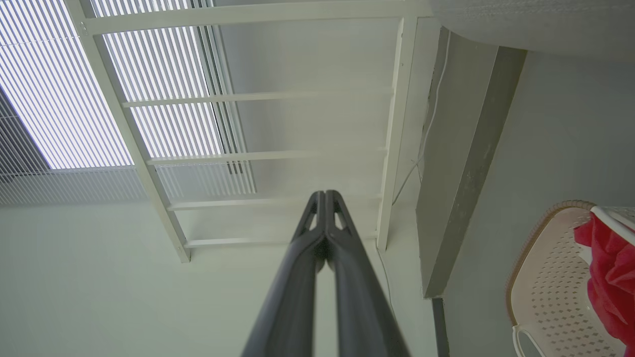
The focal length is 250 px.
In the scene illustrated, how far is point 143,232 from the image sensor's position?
108.3 cm

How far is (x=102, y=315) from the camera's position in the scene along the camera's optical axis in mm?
980

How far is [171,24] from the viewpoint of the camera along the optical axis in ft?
2.042

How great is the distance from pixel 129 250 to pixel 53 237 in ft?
1.307

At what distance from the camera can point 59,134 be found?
0.974 m

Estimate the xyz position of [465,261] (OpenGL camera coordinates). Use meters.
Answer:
(0.499, -0.282, -0.830)

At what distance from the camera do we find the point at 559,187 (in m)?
0.475

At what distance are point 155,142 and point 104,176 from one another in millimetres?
487

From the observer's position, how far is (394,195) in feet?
3.483

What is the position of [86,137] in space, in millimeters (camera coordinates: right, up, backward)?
(-943, 169, -983)

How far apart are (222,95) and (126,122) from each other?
30.2 cm

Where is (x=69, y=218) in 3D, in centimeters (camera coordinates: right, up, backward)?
(-115.2, -18.6, -111.0)

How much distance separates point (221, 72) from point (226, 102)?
84mm

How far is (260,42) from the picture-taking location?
83.3cm

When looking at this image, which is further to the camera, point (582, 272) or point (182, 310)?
point (182, 310)

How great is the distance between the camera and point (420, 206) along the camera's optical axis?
1.018 m

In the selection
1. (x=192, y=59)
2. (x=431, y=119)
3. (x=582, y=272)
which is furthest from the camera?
(x=431, y=119)

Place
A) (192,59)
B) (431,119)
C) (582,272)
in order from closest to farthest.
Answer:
(582,272) → (192,59) → (431,119)

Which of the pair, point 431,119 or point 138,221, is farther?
point 138,221

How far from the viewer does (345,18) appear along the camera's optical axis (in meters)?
0.624

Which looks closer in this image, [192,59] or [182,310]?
[192,59]

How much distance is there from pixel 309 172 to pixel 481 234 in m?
0.666

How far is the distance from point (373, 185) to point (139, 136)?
2.957 feet
